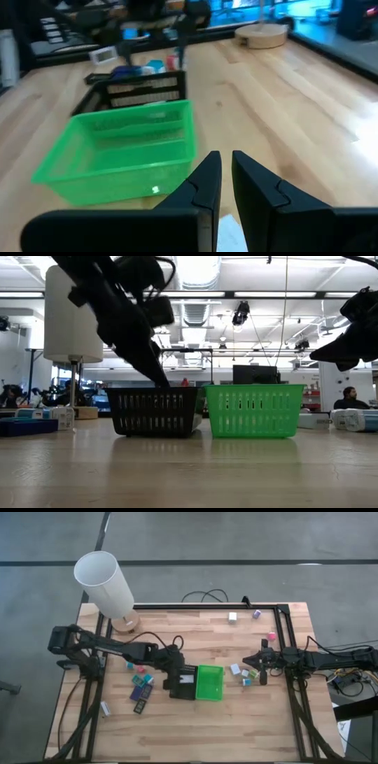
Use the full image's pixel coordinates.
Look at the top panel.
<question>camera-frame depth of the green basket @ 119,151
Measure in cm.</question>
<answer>Its depth is about 31.1 cm.</answer>
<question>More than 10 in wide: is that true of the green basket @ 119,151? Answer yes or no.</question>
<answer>No.</answer>
